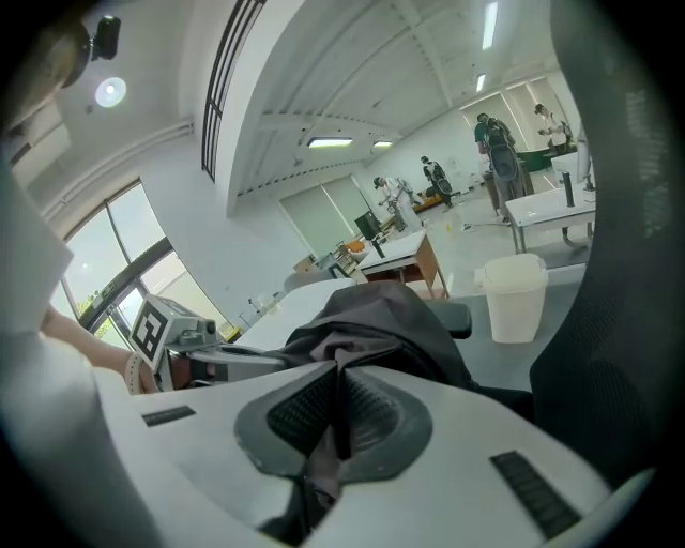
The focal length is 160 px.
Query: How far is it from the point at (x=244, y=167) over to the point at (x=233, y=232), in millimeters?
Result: Around 1233 millimeters, point to point.
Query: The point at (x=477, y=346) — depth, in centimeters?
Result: Estimated at 69.3 centimeters.
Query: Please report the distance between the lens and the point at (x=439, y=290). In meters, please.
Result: Roughly 1.468 meters.
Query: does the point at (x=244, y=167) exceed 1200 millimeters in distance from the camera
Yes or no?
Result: Yes.
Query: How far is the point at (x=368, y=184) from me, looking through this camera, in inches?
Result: Its depth is about 212.8 inches.
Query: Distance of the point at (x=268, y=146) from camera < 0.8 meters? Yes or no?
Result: No.
